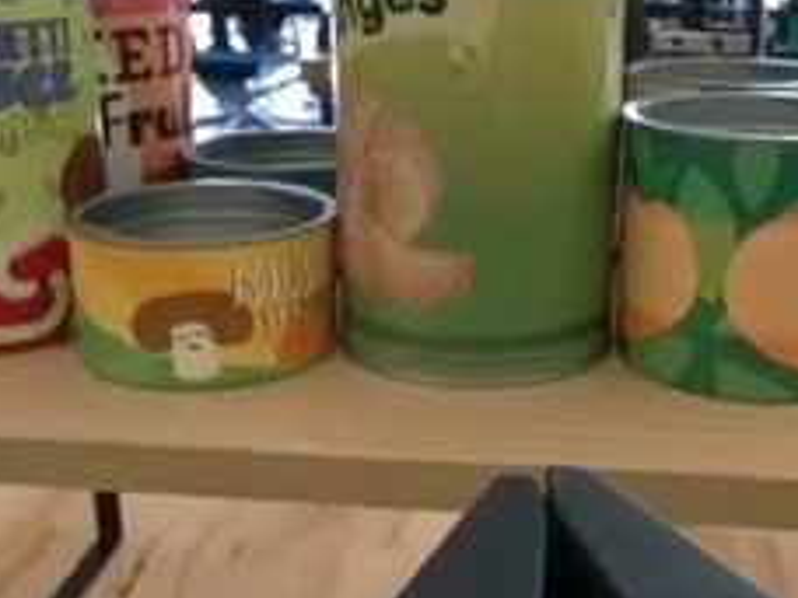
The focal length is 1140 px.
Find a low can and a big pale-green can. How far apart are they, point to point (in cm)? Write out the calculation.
Low can: pixel (204, 253), depth ≈ 24.9 cm
Big pale-green can: pixel (477, 1), depth ≈ 23.1 cm
Difference across the image ≈ 7.8 cm
Depth difference = 24.9 - 23.1 = 1.8 cm
Total distance = √(difference across the image² + depth difference²) = √(7.8² + 1.8²) = 8.0 cm
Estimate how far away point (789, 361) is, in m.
0.25
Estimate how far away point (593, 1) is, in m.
0.24
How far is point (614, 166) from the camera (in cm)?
26.2
